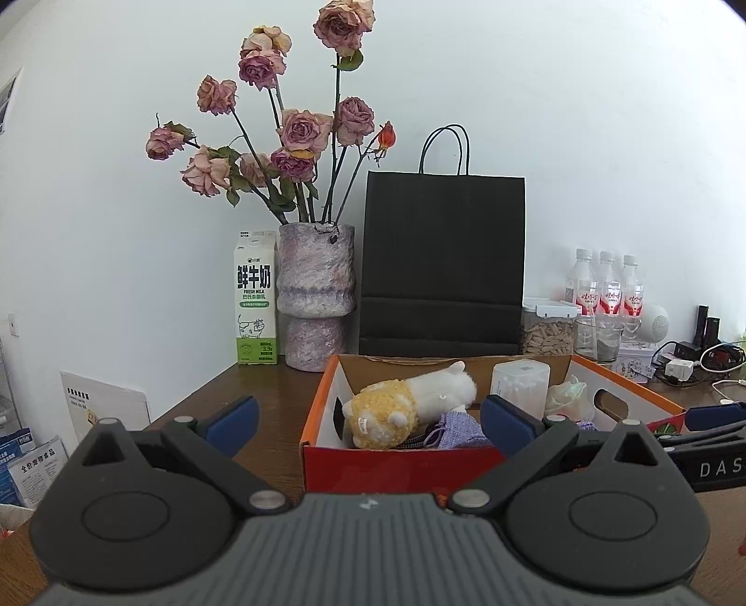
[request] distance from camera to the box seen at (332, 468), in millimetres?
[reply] 202 mm, roughly.
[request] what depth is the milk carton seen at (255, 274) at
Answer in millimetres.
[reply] Somewhere near 566 mm.
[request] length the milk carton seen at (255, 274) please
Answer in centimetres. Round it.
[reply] I'd say 23 cm.
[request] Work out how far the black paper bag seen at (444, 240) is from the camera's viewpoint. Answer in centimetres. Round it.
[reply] Around 52 cm.
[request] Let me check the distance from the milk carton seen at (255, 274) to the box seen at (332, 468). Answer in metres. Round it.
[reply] Around 0.43 m, point to point.
